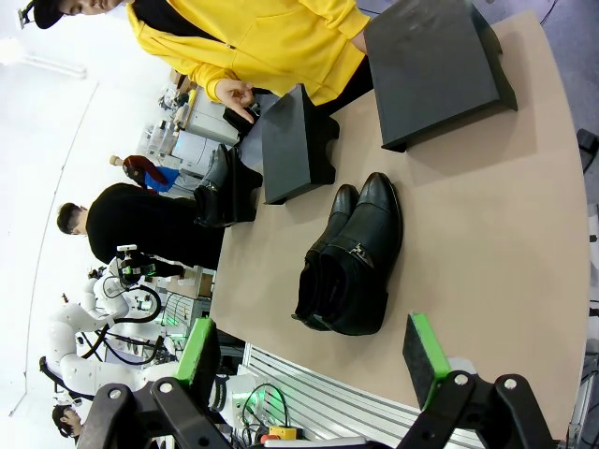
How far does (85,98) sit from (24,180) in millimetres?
1502

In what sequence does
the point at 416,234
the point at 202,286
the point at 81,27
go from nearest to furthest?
the point at 416,234 → the point at 202,286 → the point at 81,27

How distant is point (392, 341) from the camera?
48.6 centimetres

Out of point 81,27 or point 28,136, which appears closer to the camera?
point 81,27

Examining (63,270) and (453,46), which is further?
(63,270)

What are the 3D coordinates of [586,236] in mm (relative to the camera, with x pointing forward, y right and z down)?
(277, 311, 6)

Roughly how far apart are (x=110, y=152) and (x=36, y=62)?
1900 mm

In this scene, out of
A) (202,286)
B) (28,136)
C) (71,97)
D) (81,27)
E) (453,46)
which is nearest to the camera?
(453,46)

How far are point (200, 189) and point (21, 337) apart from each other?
4.79 metres

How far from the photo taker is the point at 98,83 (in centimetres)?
414.0

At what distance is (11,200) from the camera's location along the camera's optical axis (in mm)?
3540

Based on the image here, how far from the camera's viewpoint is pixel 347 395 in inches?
28.21

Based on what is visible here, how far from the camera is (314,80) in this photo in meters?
0.87

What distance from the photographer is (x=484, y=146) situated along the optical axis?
420mm

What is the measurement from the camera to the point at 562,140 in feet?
1.04

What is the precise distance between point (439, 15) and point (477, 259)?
360mm

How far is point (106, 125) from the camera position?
433.0 cm

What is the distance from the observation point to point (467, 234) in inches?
16.55

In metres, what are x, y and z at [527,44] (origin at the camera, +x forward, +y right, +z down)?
(0.366, 0.334, -0.275)

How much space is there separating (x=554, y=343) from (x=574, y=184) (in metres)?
0.18

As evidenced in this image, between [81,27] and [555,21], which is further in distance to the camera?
[81,27]

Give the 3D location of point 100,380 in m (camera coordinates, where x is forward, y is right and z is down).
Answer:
(0.835, -0.603, 0.450)

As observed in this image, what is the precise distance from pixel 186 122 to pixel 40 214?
2.56 meters
